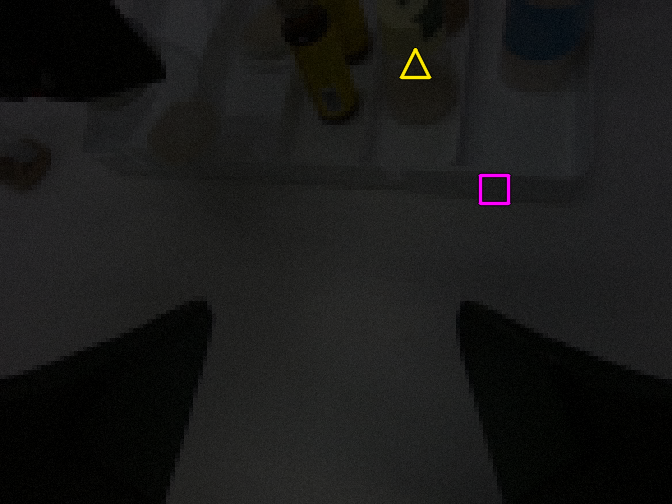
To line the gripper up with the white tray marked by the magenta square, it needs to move 127 millimetres to the right.
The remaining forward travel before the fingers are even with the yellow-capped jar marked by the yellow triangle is 227 millimetres.
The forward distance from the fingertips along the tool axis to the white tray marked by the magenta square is 171 millimetres.
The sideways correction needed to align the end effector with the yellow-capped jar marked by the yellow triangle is 61 millimetres to the right.
